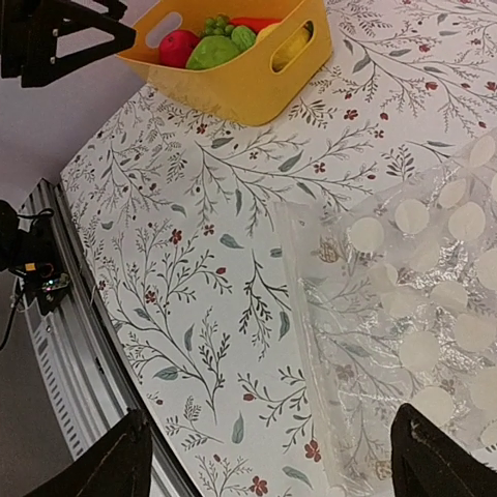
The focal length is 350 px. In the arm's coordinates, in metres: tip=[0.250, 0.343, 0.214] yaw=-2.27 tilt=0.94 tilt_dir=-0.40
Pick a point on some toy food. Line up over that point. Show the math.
Toy food: pixel (214, 51)
Spot straight below the gripper: (363, 405)
Gap right in the picture ≈ -0.104 m
Gap up in the picture ≈ 0.388 m
Picture right, in the arm's axes = (cos(yaw), sin(yaw)) = (cos(-2.27), sin(-2.27)) = (-0.644, -0.765)
Picture up, in the arm's axes = (-sin(yaw), cos(yaw)) = (0.765, -0.644)
Move = gap right · picture right + gap up · picture up = -0.104 · (-0.644, -0.765) + 0.388 · (0.765, -0.644) = (0.364, -0.170) m
New position = tip + move = (0.250, 0.343) + (0.364, -0.170) = (0.614, 0.173) m
Length of the move = √(0.364² + (-0.170)²) = 0.402 m
Already lined up (within 0.02 m)? 0.402 ≥ 0.02, so no
